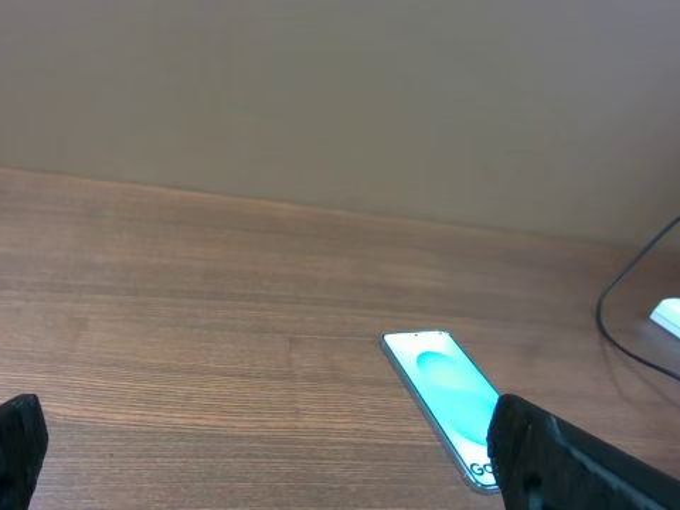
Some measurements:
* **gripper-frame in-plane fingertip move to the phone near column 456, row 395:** right by 6in; down by 7in
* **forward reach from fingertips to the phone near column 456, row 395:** 8in
